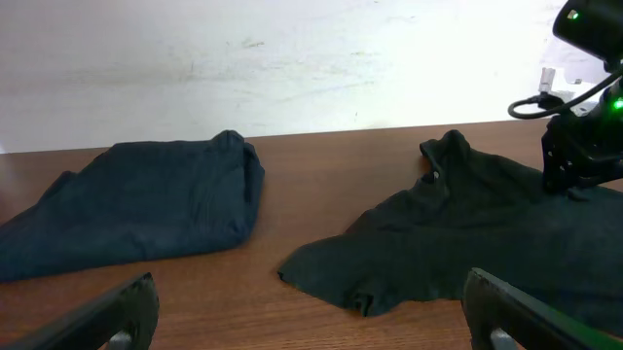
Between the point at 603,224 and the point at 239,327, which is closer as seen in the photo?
the point at 239,327

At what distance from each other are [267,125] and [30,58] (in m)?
0.399

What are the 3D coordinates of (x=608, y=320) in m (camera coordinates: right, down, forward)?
(0.245, 0.120, 0.260)

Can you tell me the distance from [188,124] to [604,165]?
0.601 m

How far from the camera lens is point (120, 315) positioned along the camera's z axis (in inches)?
3.03

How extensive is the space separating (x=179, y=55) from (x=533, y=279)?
0.579 metres

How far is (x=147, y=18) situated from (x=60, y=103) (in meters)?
0.227

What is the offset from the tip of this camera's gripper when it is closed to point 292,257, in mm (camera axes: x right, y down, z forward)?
(-20, 52, 237)

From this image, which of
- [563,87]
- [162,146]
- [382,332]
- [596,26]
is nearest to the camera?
[382,332]

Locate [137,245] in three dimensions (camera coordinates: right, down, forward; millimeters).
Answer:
(-178, 71, 320)

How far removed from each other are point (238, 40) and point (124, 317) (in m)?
0.525

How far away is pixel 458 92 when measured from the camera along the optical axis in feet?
1.993

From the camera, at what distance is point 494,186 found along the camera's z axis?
0.428 meters

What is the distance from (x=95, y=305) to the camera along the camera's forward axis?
71 mm

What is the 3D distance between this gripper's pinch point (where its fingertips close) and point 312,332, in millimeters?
193

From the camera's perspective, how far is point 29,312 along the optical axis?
0.288m

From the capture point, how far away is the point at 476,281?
0.088 m

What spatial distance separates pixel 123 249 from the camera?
31.9 cm

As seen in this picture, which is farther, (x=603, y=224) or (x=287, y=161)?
(x=287, y=161)

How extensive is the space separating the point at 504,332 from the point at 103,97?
0.659 m

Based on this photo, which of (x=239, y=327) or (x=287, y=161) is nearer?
(x=239, y=327)

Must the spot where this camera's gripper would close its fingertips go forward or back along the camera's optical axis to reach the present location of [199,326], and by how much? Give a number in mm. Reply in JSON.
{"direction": "forward", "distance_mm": 176}

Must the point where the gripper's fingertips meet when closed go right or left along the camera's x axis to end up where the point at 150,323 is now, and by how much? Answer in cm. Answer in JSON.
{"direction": "left", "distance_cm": 4.6}

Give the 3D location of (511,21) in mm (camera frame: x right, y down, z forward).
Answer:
(349, -270, 549)

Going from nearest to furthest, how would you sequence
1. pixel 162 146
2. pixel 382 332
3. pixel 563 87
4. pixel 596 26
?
pixel 382 332, pixel 596 26, pixel 563 87, pixel 162 146

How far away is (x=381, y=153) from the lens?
0.537m

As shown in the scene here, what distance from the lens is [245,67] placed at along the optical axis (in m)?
0.552
